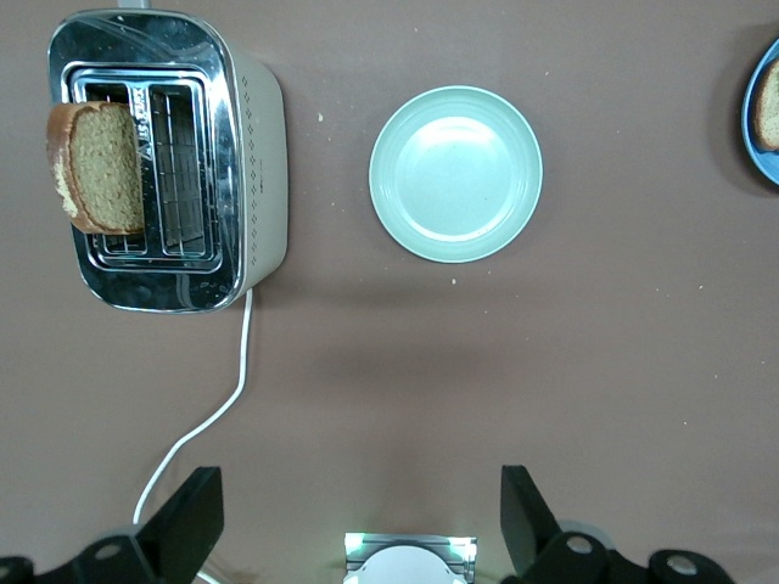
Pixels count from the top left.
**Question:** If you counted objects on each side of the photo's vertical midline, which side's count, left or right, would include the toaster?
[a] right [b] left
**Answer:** b

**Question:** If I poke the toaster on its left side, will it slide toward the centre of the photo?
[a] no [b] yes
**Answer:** b

